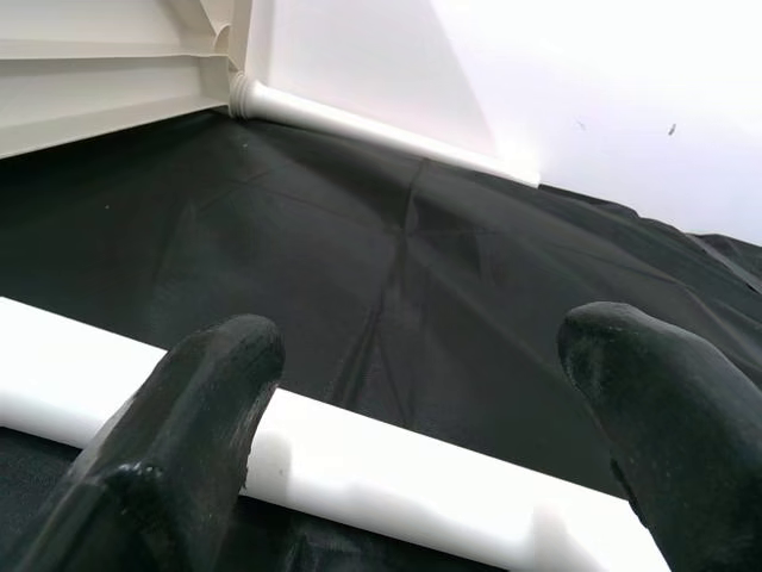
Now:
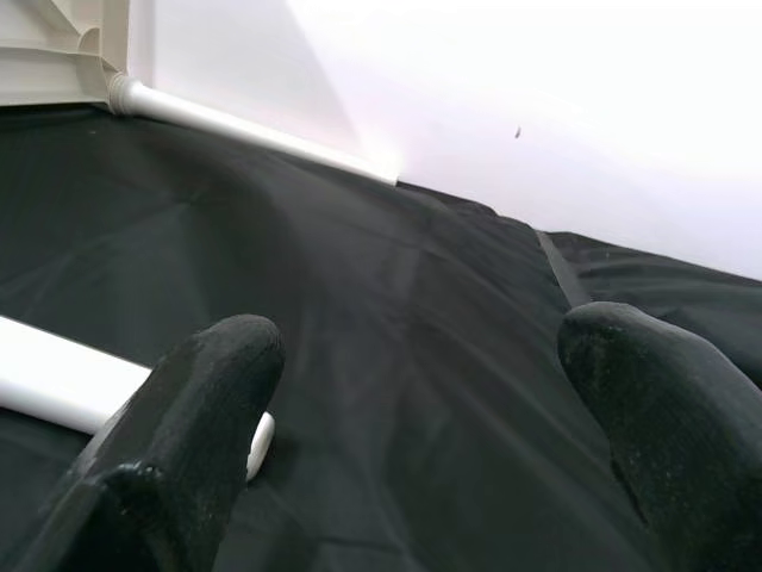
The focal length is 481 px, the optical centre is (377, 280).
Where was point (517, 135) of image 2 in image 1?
[670, 132]
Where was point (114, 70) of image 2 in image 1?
[236, 70]
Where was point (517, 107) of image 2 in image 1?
[674, 103]
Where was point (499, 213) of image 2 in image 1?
[641, 215]
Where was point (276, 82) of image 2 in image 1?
[405, 78]
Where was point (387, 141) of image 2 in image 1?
[525, 140]
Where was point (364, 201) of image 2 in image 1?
[546, 217]
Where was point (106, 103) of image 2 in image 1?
[227, 106]
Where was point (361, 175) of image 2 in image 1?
[505, 180]
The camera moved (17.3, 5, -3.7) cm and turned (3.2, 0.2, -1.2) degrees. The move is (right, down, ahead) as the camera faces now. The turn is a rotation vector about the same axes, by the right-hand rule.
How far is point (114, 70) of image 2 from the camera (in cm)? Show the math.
Match in image 1: (236, 70)
Lens distortion: small
With the camera's turn undone = (236, 70) rotated by (-3.2, -0.2, 1.2) degrees = (241, 98)
Shift in x = 241 − 114 = 127 px
Pixels from centre = 241 − 377 = -136 px
Depth = (focal length × move right − pixels from centre × move ahead) / shift = (481 × 17.3 − (-136) × (-3.7)) / 127 = (8321.3 − 503.2) / 127 = 7818.1 / 127 = 61.6 cm
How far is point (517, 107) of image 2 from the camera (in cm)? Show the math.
Match in image 1: (674, 103)
Lens distortion: small
With the camera's turn undone = (674, 103) rotated by (-3.2, -0.2, 1.2) degrees = (670, 139)
Shift in x = 670 − 517 = 153 px
Pixels from centre = 670 − 377 = 293 px
Depth = (focal length × move right − pixels from centre × move ahead) / shift = (481 × 17.3 − 293 × (-3.7)) / 153 = (8321.3 − (-1084.1)) / 153 = 9405.4 / 153 = 61.5 cm
